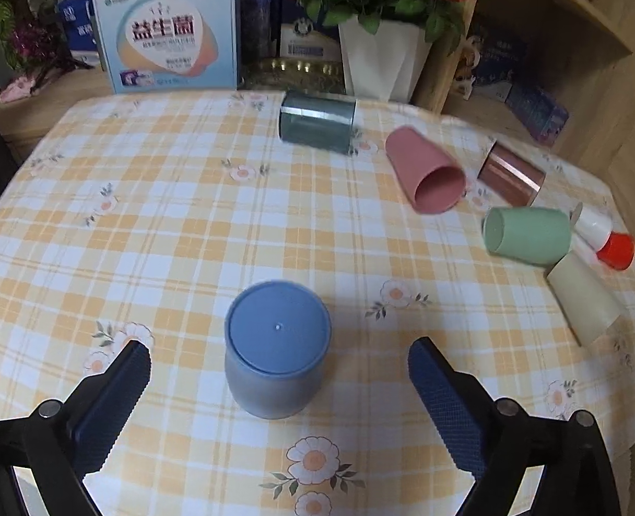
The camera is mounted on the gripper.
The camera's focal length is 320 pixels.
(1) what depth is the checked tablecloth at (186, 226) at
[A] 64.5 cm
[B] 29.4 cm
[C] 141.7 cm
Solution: B
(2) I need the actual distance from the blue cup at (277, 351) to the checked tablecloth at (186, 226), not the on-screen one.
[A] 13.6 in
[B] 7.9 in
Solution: B
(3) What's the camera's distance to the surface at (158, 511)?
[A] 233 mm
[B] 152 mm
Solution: B
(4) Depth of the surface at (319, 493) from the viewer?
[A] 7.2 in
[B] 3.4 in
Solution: A
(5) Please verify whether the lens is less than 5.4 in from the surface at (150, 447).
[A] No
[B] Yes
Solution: A
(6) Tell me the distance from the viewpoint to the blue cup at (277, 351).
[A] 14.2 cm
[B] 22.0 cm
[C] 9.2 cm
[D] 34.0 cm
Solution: A
